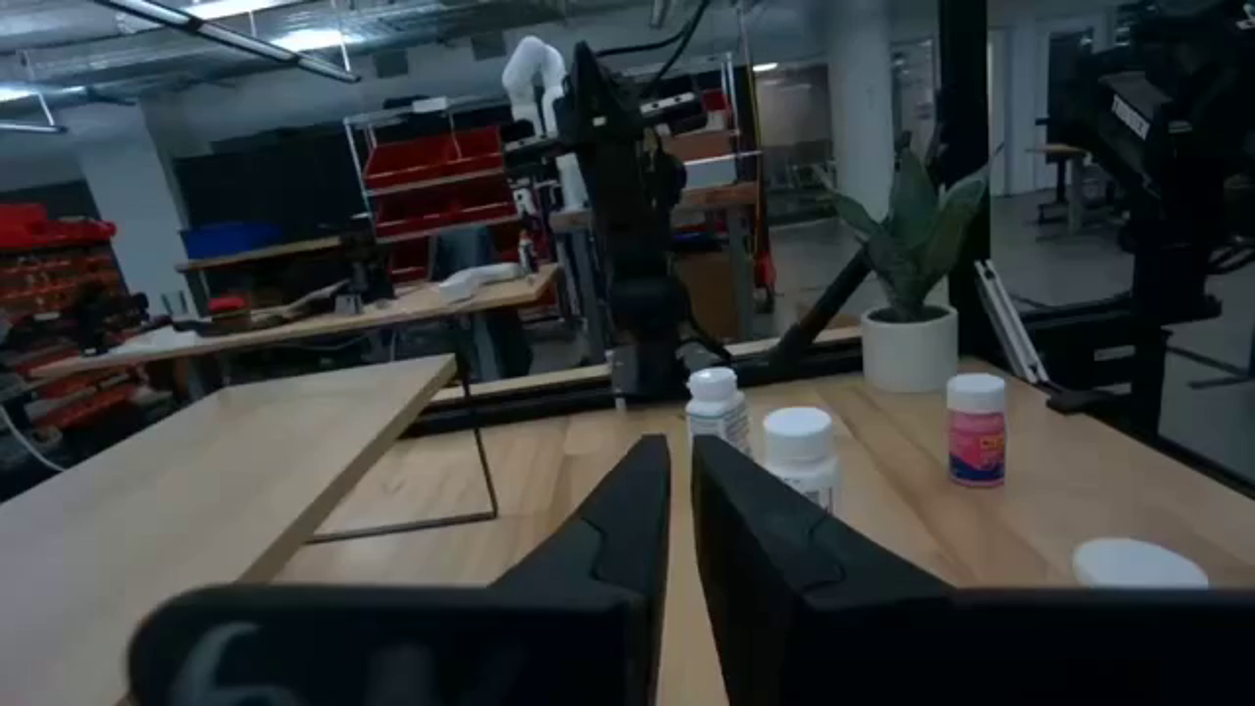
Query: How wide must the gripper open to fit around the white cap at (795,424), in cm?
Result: approx. 4.0 cm
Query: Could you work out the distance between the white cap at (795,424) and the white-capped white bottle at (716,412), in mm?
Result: approx. 142 mm
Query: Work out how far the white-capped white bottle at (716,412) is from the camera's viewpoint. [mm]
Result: approx. 535 mm
